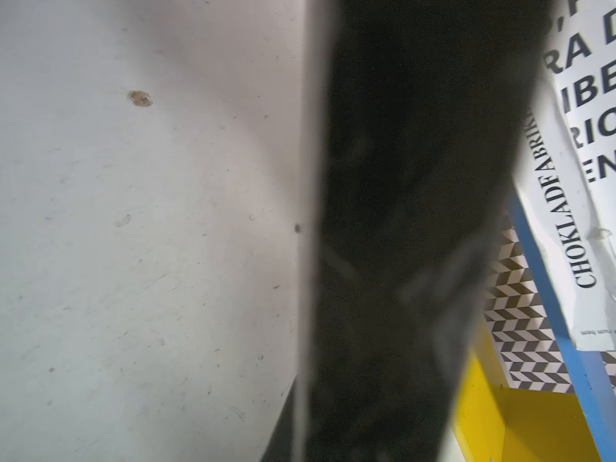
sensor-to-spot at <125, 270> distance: 14.6 centimeters
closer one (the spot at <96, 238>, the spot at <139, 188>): the spot at <96, 238>
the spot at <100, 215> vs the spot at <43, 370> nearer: the spot at <43, 370>
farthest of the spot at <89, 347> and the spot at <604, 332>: the spot at <604, 332>
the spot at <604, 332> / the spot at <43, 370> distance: 30.9 centimeters
